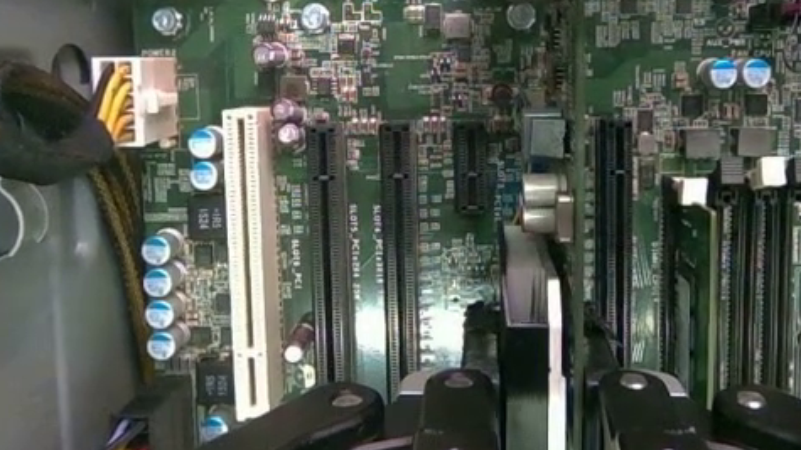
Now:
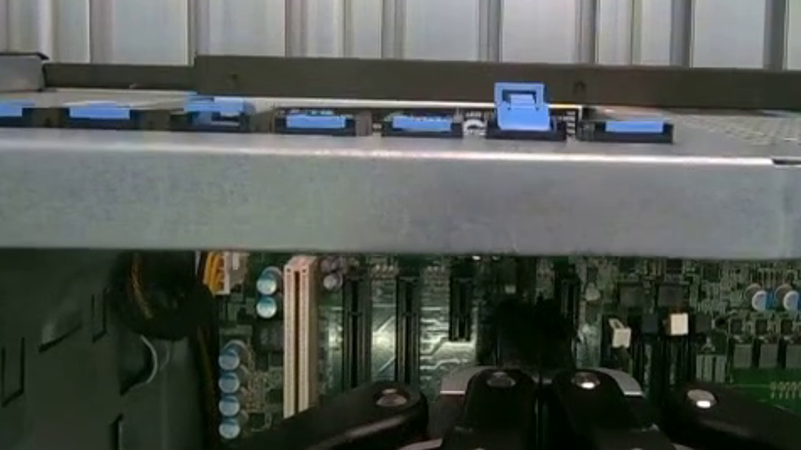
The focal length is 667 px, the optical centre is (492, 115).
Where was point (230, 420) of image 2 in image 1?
[161, 334]
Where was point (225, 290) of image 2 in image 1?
[137, 142]
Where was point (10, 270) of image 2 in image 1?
out of view
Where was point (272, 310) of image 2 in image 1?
[211, 181]
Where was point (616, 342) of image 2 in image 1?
[685, 200]
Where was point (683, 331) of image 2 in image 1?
[779, 181]
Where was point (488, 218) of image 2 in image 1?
moved
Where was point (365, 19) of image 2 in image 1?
out of view
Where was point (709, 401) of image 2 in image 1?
on the gripper
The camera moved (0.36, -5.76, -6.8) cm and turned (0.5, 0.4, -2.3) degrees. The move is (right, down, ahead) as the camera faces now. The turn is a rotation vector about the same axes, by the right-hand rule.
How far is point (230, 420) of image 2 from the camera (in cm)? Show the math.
In image 1: (161, 334)
Lens distortion: small
Without the rotation = (161, 334) rotated by (-0.5, -0.4, 2.3) degrees = (146, 328)
Shift in y = 328 - 420 = -92 px
Pixels from centre = 328 - 115 = 213 px
Depth = (focal length * move down - pixels from centre * move ahead) / shift = (667 * (-5.76) - 213 * (-6.8)) / (-92) = (-3841.92 - (-1448.4)) / (-92) = -2393.52 / (-92) = 26.0 cm
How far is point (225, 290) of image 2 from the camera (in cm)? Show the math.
In image 1: (137, 142)
Lens distortion: small
Without the rotation = (137, 142) rotated by (-0.5, -0.4, 2.3) degrees = (130, 134)
Shift in y = 134 - 290 = -156 px
Pixels from centre = 134 - 115 = 19 px
Depth = (focal length * move down - pixels from centre * move ahead) / shift = (667 * (-5.76) - 19 * (-6.8)) / (-156) = (-3841.92 - (-129.2)) / (-156) = -3712.72 / (-156) = 23.8 cm
